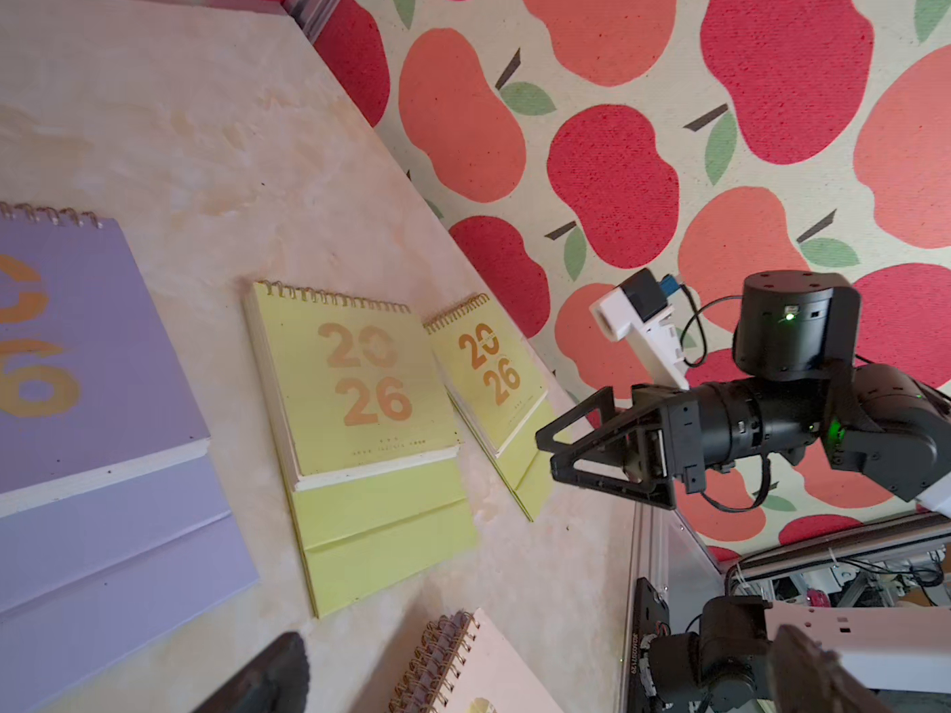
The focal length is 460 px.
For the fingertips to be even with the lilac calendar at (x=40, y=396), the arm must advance 12.2 centimeters.
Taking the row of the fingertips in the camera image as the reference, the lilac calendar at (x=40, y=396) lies above it.
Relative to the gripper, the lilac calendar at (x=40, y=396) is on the left.
